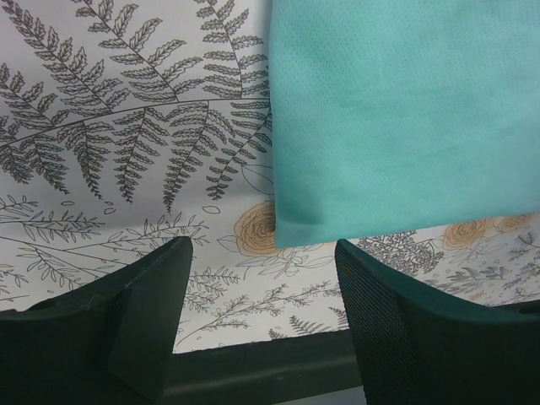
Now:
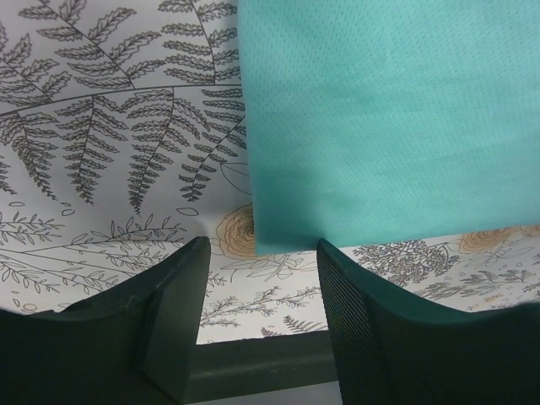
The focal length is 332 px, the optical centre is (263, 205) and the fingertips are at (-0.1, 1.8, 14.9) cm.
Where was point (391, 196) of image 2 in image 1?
[388, 189]
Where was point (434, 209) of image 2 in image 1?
[425, 200]
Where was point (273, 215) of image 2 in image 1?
[292, 209]
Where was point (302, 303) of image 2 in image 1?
[307, 302]
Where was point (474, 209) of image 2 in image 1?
[457, 200]
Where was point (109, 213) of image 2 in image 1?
[144, 211]
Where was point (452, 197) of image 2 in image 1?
[438, 189]
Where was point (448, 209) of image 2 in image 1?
[436, 200]
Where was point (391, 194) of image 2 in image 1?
[389, 188]
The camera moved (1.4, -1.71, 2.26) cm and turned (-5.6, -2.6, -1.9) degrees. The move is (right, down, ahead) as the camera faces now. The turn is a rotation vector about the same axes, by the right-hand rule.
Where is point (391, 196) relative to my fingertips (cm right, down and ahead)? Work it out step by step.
Same point in image 1: (388, 189)
Lens distortion: small
Corrected for the turn = (388, 189) rotated by (5.6, 2.6, 1.9) degrees = (408, 160)
Parallax in y = 160 - 196 = -36 px
Pixels from centre = 160 - 205 = -45 px
Depth = (focal length · move down - pixels from centre · move ahead) / parallax = (332 · (-1.71) - (-45) · 2.26) / (-36) = (-567.72 - (-101.7)) / (-36) = -466.02 / (-36) = 12.9 cm
Right of the camera = (x - centre x) · depth / focal length = (391 - 263) · 12.9 / 332 = 5.0 cm
Down from the camera = (y - centre y) · depth / focal length = (196 - 205) · 12.9 / 332 = -0.3 cm
From the fingertips = (right, down, depth) - fingertips = (5.0, -0.3, 12.9) - (-0.1, 1.8, 14.9) = (5.1, -2.1, -2.0) cm
Between the fingers? no
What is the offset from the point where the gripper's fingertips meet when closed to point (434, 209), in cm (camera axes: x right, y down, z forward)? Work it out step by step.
Same point in image 1: (425, 200)
Lens distortion: small
Corrected for the turn = (425, 200) rotated by (5.6, 2.6, 1.9) degrees = (446, 173)
Parallax in y = 173 - 209 = -36 px
Pixels from centre = 173 - 205 = -32 px
Depth = (focal length · move down - pixels from centre · move ahead) / parallax = (332 · (-1.71) - (-32) · 2.26) / (-36) = (-567.72 - (-72.32)) / (-36) = -495.4 / (-36) = 13.8 cm
Right of the camera = (x - centre x) · depth / focal length = (434 - 263) · 13.8 / 332 = 7.1 cm
Down from the camera = (y - centre y) · depth / focal length = (209 - 205) · 13.8 / 332 = 0.2 cm
From the fingertips = (right, down, depth) - fingertips = (7.1, 0.2, 13.8) - (-0.1, 1.8, 14.9) = (7.2, -1.6, -1.1) cm
Between the fingers? no
